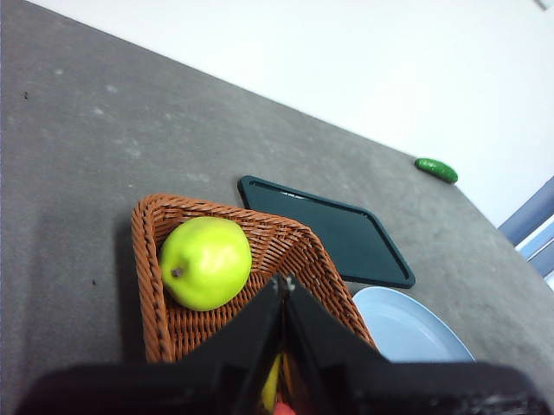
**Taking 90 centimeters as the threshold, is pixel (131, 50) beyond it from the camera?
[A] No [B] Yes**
A

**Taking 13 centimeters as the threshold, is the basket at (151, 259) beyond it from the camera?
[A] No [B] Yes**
B

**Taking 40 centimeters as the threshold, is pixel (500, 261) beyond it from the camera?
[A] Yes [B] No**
A

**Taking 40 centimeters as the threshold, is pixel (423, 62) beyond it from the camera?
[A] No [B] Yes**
B

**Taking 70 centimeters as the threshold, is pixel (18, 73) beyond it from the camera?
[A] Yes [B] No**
B

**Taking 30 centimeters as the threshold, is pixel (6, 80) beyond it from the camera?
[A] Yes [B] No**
A

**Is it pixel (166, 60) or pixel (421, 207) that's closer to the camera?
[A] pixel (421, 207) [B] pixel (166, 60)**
B

